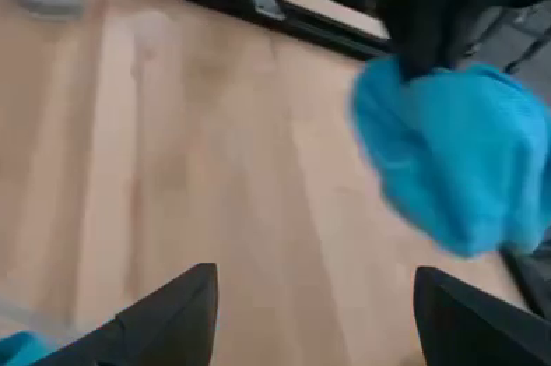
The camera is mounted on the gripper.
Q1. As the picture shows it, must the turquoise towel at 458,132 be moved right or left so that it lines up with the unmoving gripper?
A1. left

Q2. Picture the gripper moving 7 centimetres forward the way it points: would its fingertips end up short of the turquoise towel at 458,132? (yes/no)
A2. yes

